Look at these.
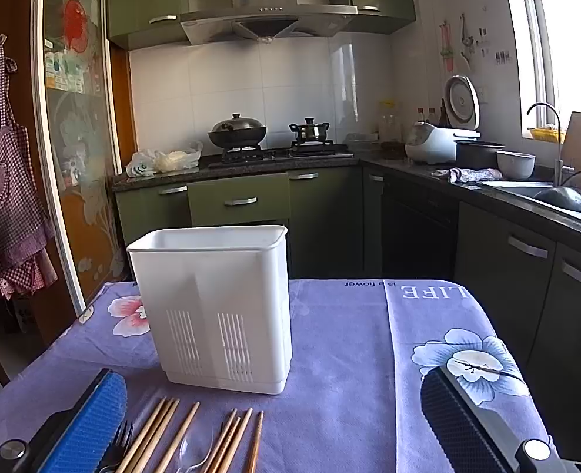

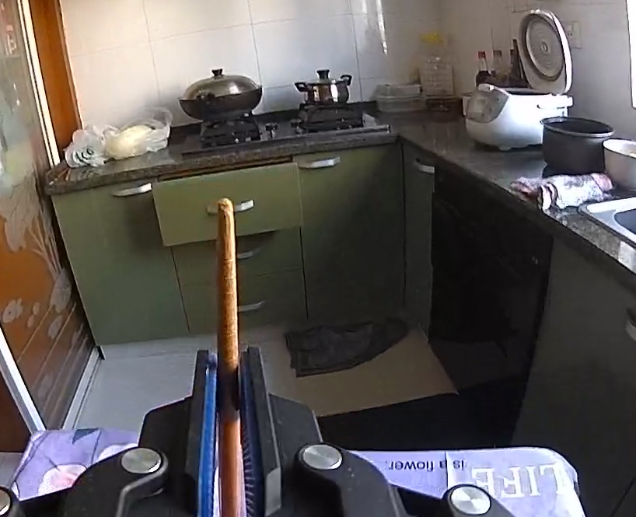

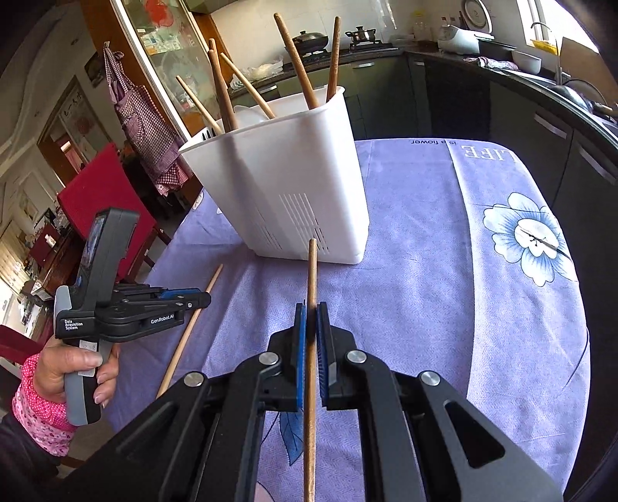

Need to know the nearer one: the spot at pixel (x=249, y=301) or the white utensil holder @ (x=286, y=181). the white utensil holder @ (x=286, y=181)
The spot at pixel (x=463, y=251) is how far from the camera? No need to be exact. 0.20 metres
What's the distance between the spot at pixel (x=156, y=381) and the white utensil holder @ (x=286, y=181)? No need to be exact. 0.27 metres
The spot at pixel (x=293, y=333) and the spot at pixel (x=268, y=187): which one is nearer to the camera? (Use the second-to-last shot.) the spot at pixel (x=268, y=187)
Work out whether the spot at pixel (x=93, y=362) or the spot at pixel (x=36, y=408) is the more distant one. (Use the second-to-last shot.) the spot at pixel (x=93, y=362)
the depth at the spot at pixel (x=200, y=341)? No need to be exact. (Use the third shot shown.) 0.24 metres
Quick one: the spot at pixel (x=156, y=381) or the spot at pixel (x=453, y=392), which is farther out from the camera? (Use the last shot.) the spot at pixel (x=156, y=381)
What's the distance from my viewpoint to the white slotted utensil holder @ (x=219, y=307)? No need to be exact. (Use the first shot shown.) 0.31 metres
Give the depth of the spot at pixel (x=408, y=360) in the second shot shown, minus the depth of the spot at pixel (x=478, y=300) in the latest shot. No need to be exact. 1.62 metres
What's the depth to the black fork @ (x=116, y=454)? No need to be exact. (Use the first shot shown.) 0.25 metres
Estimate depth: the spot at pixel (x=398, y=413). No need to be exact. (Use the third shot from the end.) 0.30 metres
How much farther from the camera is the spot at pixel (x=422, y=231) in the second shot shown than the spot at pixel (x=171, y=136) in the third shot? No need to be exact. 0.67 metres
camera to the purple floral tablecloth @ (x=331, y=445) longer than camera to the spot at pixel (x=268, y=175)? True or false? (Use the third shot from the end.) false
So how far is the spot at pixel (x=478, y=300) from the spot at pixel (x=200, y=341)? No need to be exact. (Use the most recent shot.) 0.29 metres
